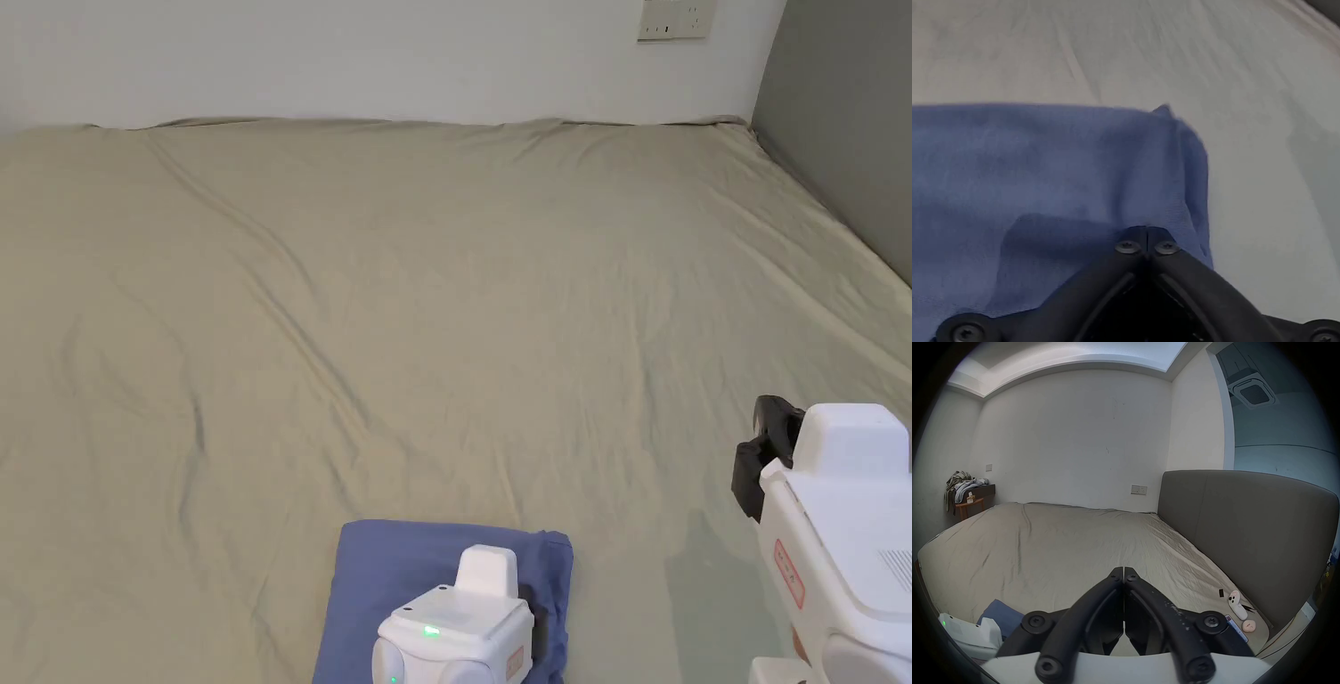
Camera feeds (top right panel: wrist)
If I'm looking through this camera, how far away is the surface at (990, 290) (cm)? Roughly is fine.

The surface at (990, 290) sits about 11cm away.

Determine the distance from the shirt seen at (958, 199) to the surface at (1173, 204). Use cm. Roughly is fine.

Roughly 12cm.

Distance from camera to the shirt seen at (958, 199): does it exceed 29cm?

No.

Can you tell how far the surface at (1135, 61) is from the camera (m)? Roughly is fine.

Roughly 0.22m.

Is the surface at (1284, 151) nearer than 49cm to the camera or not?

Yes.

